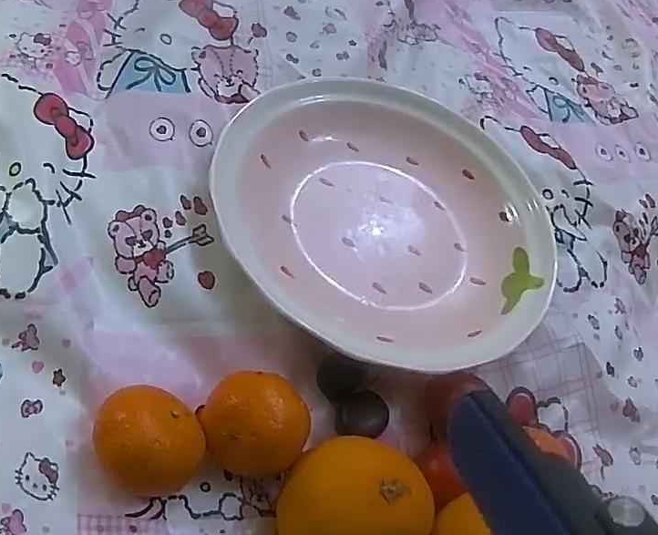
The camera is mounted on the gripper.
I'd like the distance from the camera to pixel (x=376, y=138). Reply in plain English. Depth: 14.1 in.
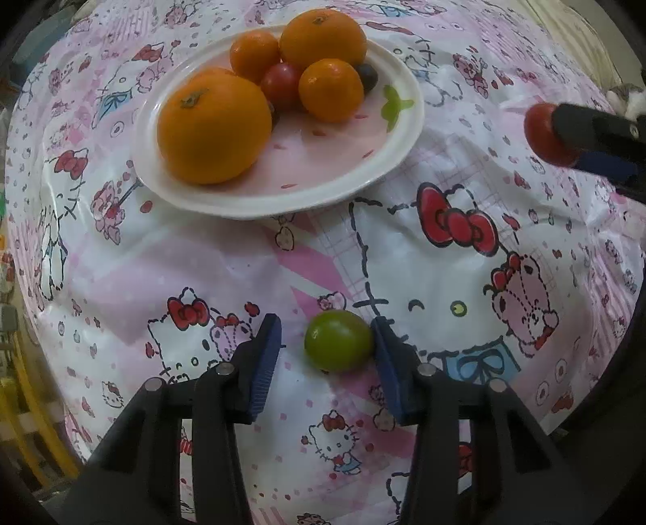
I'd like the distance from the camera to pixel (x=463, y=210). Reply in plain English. Depth: 5.2 in.
